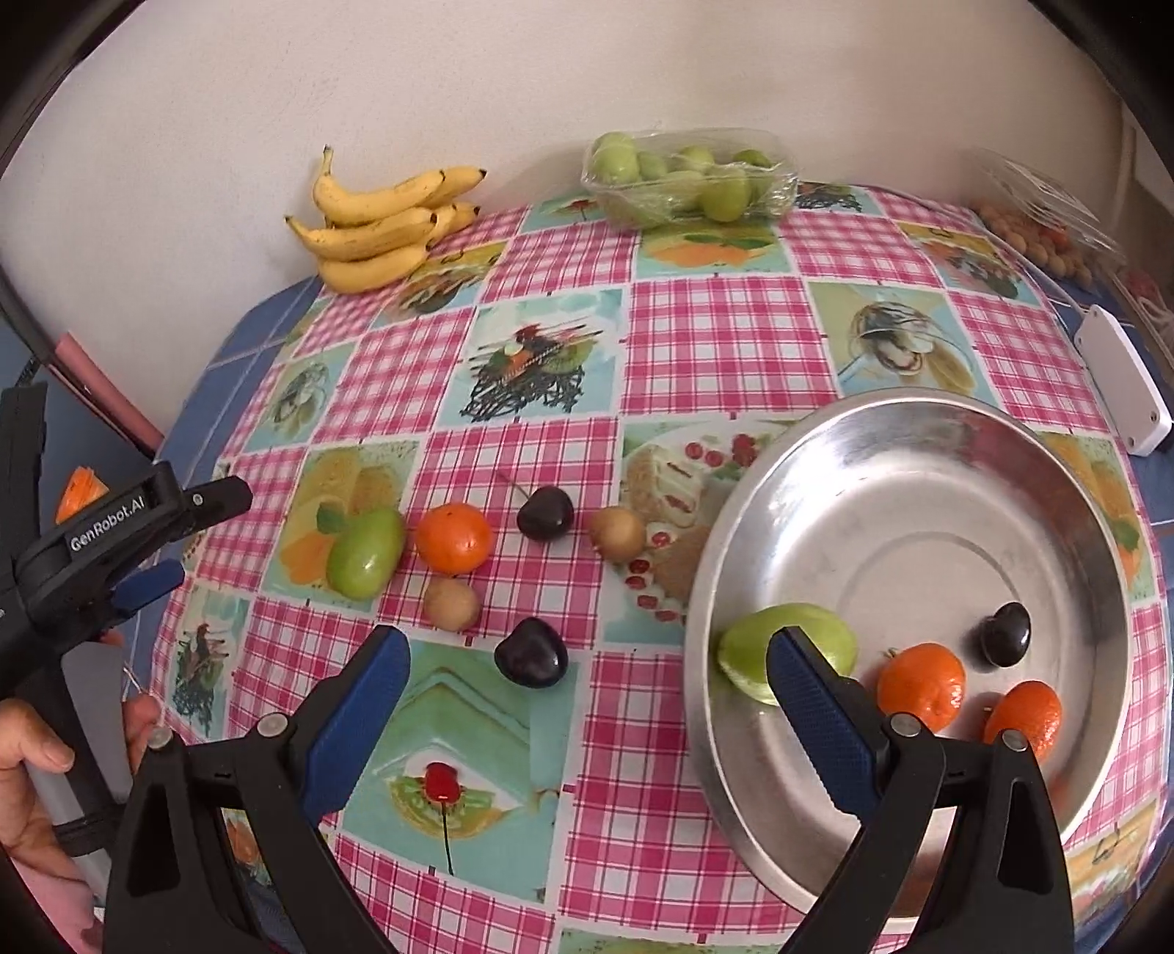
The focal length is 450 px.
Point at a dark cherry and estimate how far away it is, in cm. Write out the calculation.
Pixel: (532, 657)
Endpoints: (510, 634), (559, 680)
Apparent span = √((559 − 510)² + (680 − 634)²) = 67 px
Physical span ≈ 2.8 cm
Distance = focal length × physical span ÷ apparent span = 450 × 2.8 ÷ 67 = 18.8 cm
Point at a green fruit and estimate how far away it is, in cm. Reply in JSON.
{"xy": [365, 555], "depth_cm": 21.0}
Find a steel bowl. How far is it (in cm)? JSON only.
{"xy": [910, 511], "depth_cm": 17.5}
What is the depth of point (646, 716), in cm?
16.9
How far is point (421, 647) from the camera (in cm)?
20.8
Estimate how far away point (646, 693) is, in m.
0.174
